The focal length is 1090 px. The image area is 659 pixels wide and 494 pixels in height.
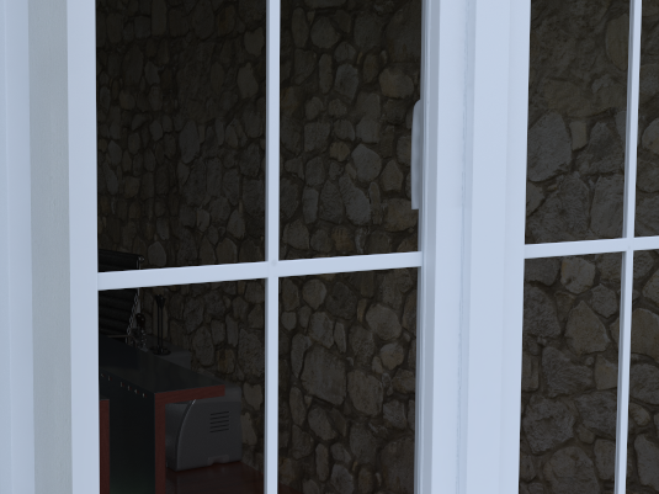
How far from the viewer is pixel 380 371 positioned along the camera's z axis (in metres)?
4.37

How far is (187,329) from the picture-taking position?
574cm

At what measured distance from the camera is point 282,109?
16.0ft

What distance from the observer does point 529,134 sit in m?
3.63

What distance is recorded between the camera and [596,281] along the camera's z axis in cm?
344

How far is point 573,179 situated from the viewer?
349 centimetres

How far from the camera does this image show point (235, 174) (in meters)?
5.24

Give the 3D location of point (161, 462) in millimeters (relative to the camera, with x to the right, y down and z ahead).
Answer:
(-565, 726, 3656)

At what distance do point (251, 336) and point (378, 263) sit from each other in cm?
359

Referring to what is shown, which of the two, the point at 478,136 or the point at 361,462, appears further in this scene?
the point at 361,462

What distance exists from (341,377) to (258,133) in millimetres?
1234

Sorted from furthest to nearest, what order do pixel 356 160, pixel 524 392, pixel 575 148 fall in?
pixel 356 160
pixel 524 392
pixel 575 148

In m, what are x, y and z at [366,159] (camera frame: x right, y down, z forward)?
(0.15, -0.35, 4.37)

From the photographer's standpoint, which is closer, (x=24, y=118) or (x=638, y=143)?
(x=24, y=118)

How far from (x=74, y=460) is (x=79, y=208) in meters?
0.32

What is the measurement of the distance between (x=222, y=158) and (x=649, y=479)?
275 cm

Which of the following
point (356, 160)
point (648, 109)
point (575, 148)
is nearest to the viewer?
point (648, 109)

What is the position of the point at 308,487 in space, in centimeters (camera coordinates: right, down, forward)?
(-9, 106, 484)

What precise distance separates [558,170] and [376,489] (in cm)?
159

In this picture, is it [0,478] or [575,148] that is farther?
[575,148]

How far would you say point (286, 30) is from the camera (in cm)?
481

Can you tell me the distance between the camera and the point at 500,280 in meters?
1.74

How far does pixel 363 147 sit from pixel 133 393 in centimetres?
137
